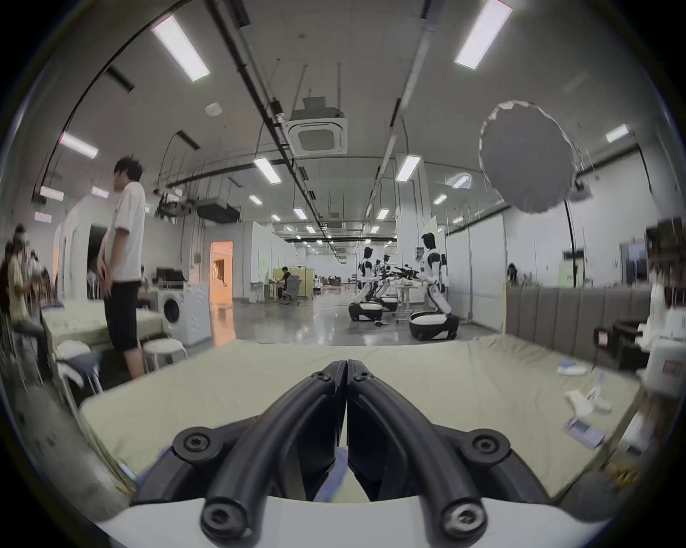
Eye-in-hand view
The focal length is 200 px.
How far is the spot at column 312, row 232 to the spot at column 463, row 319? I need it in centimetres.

approximately 676.8 centimetres

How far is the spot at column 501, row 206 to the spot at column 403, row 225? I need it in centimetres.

approximately 490.1 centimetres

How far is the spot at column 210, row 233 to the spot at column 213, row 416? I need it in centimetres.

approximately 862.7 centimetres

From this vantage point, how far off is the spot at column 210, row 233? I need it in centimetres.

approximately 708.2 centimetres

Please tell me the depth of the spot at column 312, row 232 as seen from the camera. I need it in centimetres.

approximately 851.9 centimetres

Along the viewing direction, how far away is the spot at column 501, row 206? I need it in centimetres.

approximately 662.3 centimetres

